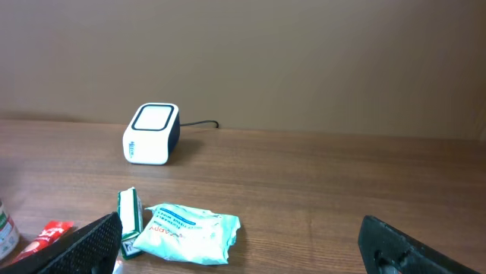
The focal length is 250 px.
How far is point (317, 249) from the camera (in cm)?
30.6
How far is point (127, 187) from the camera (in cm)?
41.7
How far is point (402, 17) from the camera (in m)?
0.492
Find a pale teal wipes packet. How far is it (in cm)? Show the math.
Location: (187, 234)
Edge pixels: (146, 227), (233, 243)
Span in the image = sqrt((233 - 146)^2 + (243 - 227)^2) = 88 px
True span: about 10.3 cm
Distance from the camera = focal length * true span / span in the image = 250 * 10.3 / 88 = 29.3 cm
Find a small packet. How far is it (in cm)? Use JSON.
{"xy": [56, 228], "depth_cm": 31.8}
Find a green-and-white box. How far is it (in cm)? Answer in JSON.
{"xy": [129, 200], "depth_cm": 33.3}
